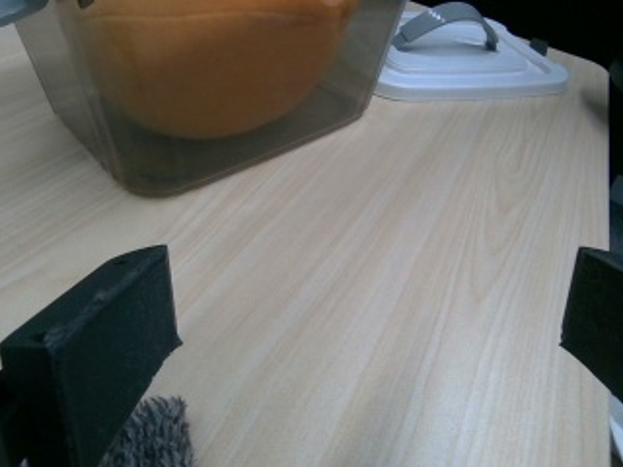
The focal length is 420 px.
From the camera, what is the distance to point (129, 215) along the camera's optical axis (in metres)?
0.23

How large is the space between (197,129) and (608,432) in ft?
0.79

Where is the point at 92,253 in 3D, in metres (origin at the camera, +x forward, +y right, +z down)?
(0.210, -0.106, 0.010)

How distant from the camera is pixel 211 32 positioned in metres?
0.19

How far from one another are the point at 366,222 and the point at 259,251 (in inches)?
2.61

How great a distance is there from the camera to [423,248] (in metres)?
0.24

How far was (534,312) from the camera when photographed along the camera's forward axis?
215mm

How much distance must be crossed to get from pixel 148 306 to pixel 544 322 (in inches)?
7.96

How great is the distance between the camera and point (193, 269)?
210mm

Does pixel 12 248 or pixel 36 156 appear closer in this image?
pixel 12 248

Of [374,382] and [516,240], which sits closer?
[374,382]

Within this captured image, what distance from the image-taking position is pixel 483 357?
194 millimetres

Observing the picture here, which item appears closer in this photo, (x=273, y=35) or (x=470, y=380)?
(x=470, y=380)

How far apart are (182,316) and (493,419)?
0.14 metres

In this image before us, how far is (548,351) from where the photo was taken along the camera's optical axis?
7.88 inches

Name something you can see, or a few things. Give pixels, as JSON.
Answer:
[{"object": "container", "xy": [63, 107]}]

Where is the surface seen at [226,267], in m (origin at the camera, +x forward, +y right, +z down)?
(0.213, -0.042, 0.017)

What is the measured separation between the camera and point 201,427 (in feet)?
0.53
